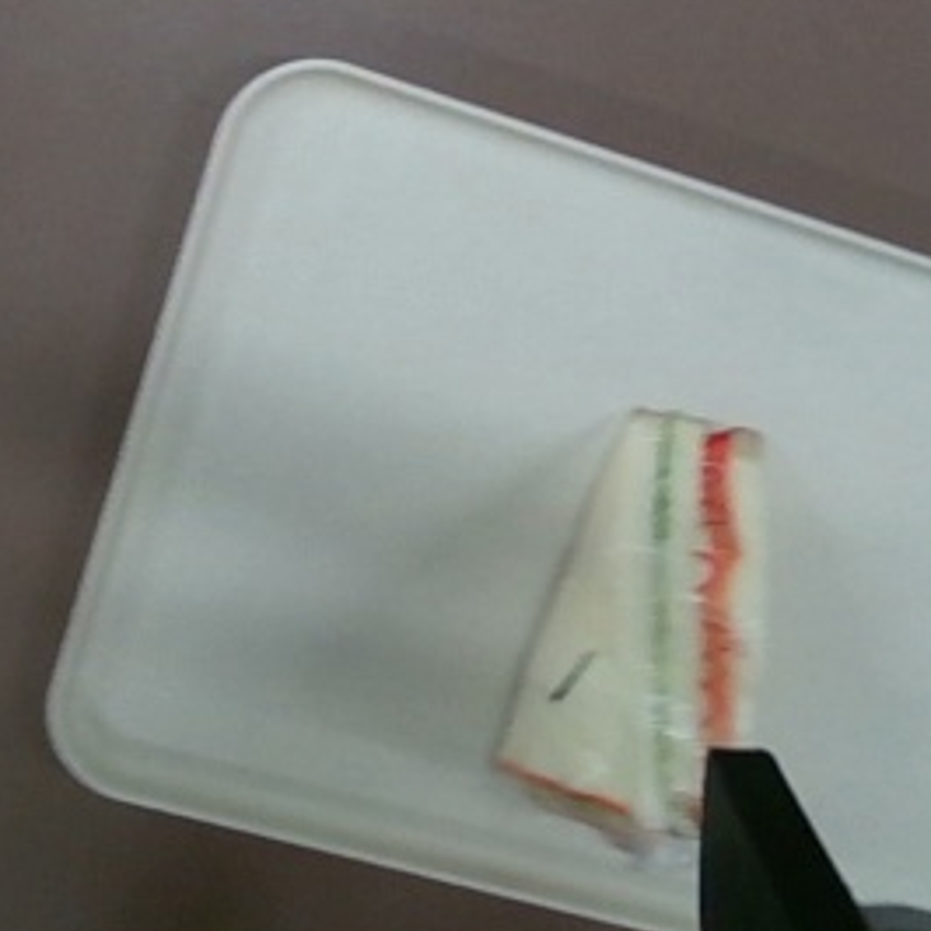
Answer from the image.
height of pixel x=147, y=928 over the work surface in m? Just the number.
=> 0.000
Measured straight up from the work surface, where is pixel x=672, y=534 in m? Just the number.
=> 0.040
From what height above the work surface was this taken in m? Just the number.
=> 0.460
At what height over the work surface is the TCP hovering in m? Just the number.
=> 0.305
